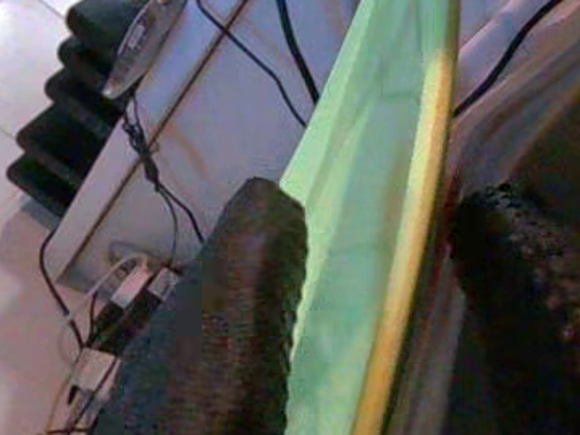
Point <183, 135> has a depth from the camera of 66.3 cm.
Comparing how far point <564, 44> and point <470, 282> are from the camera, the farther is point <564, 44>.
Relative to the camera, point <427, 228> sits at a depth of 8.7 cm.
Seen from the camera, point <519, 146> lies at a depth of 39.7 cm.
